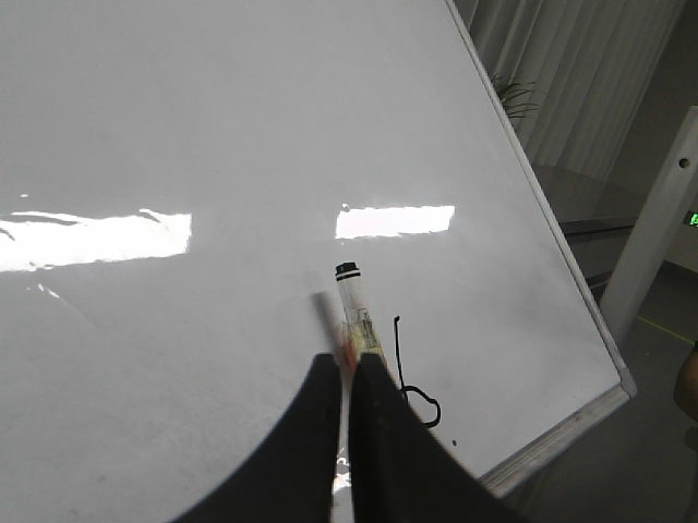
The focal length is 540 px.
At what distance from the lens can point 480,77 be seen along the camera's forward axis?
26.96 inches

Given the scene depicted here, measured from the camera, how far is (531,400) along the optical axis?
44.4cm

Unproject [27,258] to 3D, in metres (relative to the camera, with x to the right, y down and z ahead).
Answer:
(-0.136, 0.008, 0.230)

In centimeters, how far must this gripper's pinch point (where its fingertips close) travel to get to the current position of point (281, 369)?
18.4

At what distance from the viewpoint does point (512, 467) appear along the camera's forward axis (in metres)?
0.387

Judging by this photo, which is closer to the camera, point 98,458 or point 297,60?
point 98,458

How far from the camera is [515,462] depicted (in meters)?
0.393

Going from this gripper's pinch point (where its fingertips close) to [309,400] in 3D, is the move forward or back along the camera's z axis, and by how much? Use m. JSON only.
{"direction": "back", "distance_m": 0.026}

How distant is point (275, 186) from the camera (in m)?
0.344

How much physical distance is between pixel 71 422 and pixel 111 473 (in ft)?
0.087

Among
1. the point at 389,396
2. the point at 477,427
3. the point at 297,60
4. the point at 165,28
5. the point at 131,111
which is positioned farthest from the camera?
the point at 297,60

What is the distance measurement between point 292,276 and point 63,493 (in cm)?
15.9

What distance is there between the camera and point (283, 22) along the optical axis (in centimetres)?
41.8

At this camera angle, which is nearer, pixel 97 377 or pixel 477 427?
pixel 97 377

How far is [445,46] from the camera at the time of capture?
0.647m

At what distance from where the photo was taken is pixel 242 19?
1.262 feet

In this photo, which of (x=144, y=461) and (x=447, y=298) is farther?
(x=447, y=298)

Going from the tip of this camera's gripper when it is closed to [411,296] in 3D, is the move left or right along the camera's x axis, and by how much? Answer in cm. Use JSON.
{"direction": "right", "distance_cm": 4.6}

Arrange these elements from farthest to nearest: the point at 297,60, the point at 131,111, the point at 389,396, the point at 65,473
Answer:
the point at 297,60 → the point at 131,111 → the point at 65,473 → the point at 389,396

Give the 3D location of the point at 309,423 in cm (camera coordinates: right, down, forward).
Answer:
(-0.6, 2.8, 8.3)

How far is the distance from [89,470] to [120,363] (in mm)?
44

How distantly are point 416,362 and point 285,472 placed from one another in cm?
30.7

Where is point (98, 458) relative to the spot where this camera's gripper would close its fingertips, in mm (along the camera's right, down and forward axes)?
(-100, 55, 102)

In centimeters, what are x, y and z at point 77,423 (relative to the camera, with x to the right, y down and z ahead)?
(-10.9, 7.4, 21.9)

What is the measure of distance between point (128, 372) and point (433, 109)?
0.409 metres

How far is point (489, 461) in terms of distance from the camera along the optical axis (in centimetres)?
37.7

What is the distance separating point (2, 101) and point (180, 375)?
0.489 feet
